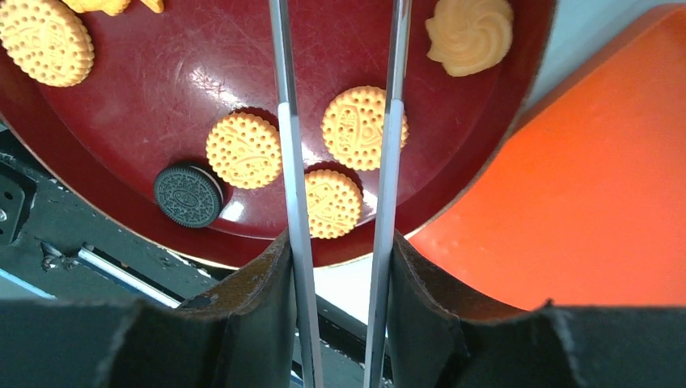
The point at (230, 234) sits 25 cm from the camera.
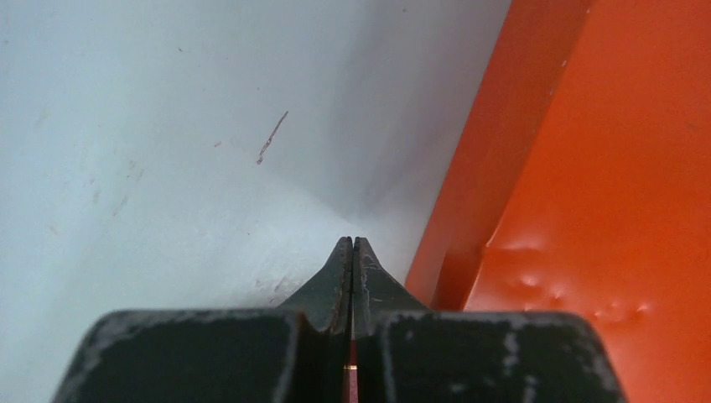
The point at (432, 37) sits 14 cm from the camera.
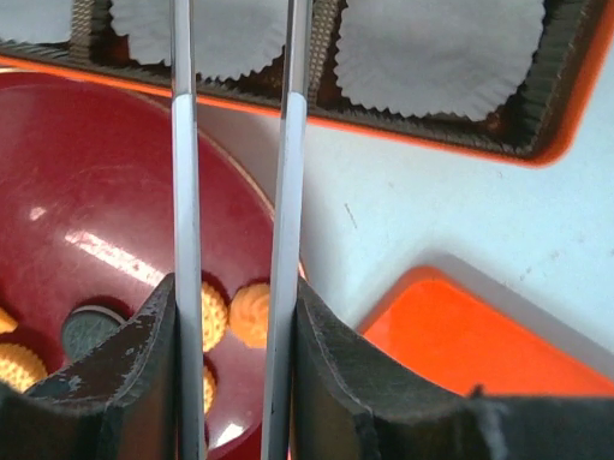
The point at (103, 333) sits 30 cm from the camera.
